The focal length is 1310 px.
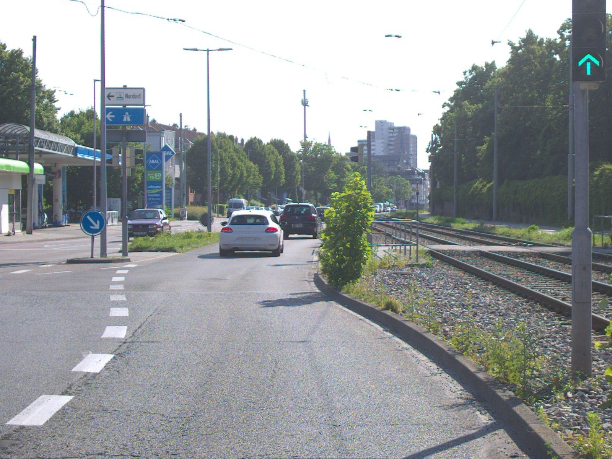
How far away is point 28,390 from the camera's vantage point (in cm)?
1096

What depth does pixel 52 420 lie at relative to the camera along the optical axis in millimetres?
9412

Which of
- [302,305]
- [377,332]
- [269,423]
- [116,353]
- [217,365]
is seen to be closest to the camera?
[269,423]

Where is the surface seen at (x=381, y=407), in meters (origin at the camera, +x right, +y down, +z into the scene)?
(0.58, 1.36, 10.09)

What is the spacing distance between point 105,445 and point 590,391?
151 inches

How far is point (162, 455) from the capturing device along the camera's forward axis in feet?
26.7

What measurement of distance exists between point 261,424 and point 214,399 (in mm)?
1184

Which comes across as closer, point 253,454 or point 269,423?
point 253,454

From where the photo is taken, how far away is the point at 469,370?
37.8 feet

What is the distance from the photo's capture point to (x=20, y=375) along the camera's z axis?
11775 mm

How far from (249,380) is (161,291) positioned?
12001 millimetres

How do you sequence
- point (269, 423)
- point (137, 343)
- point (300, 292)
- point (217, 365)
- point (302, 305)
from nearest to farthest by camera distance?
point (269, 423) → point (217, 365) → point (137, 343) → point (302, 305) → point (300, 292)

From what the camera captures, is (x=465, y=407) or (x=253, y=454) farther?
(x=465, y=407)

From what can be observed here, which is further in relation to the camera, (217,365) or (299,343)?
(299,343)

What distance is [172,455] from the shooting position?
812cm

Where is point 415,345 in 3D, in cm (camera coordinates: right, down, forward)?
(121, 126, 1438)

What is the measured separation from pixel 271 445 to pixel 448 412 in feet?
6.19

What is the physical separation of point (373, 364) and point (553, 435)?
458 cm

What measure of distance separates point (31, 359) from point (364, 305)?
22.4 feet

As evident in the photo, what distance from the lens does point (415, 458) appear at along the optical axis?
8068 millimetres

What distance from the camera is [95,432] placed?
349 inches

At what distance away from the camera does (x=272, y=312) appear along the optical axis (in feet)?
60.7

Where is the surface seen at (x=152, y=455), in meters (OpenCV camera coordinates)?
(-0.95, 1.38, 8.09)
